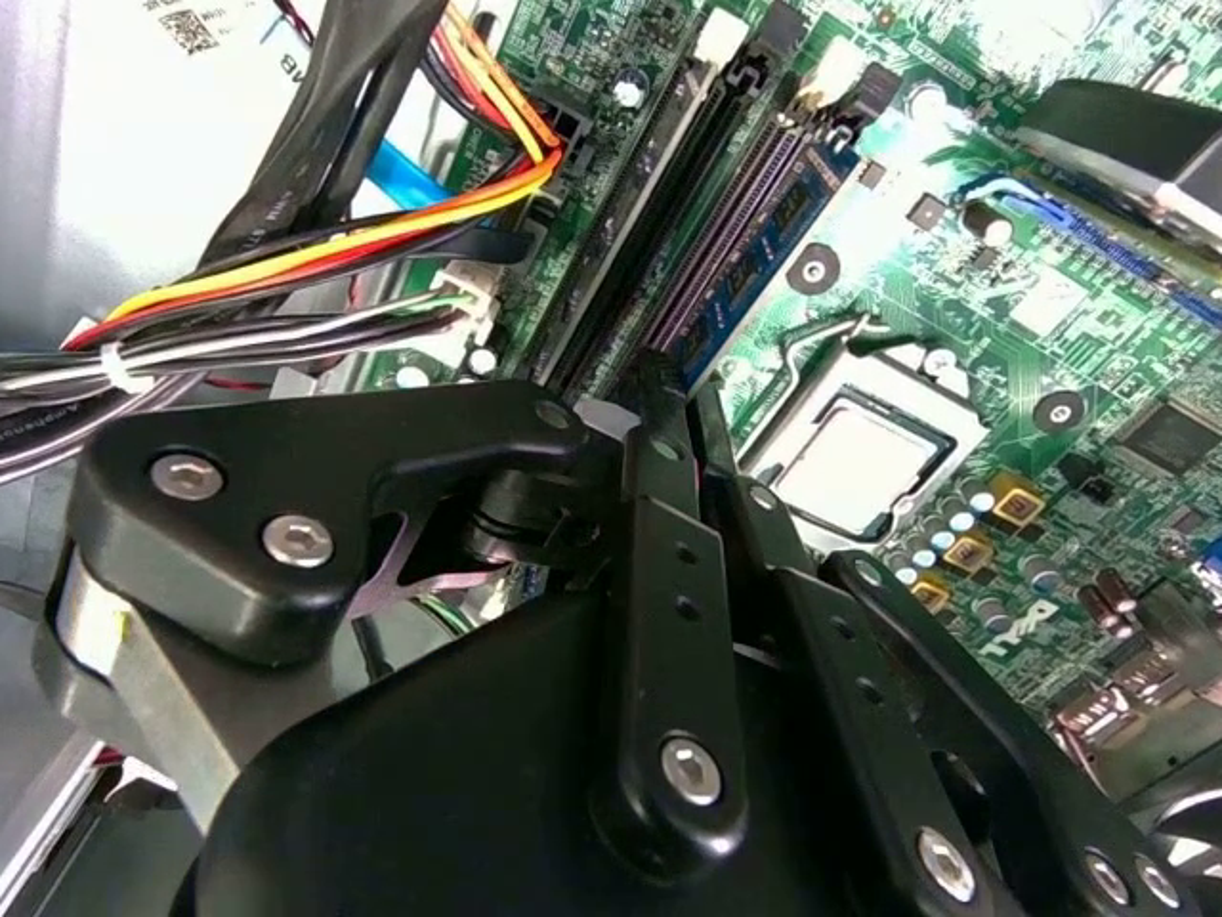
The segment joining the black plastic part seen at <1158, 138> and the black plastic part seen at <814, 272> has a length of 0.08 metres.
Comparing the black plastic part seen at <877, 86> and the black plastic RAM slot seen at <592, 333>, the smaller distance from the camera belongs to the black plastic part.
